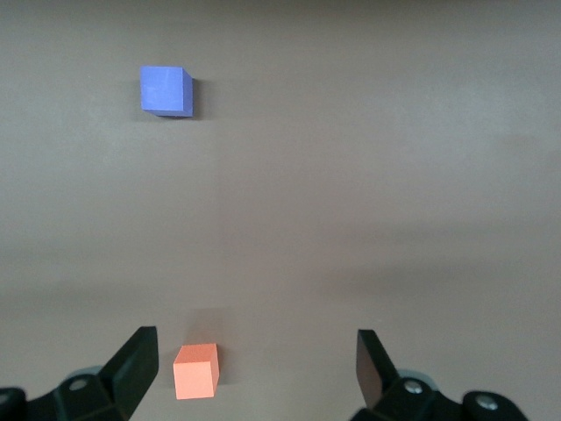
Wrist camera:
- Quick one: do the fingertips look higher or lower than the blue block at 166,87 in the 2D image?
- lower
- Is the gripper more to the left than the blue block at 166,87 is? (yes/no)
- no
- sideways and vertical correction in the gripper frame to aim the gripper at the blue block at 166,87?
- 150 millimetres to the left; 199 millimetres up
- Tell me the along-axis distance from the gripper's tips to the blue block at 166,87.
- 342 millimetres
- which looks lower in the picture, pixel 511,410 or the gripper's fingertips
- pixel 511,410
